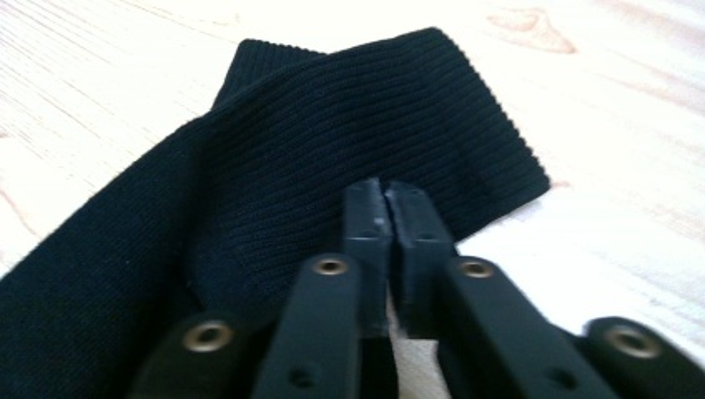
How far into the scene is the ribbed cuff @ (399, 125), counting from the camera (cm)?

I'd estimate 11.0 centimetres.

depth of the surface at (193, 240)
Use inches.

Approximately 4.0 inches.

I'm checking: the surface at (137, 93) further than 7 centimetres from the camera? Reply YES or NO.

YES

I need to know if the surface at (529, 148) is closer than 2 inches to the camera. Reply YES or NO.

NO

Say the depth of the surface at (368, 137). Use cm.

I'd say 10.9 centimetres.

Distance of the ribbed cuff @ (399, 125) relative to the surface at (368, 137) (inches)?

The distance is about 0.4 inches.

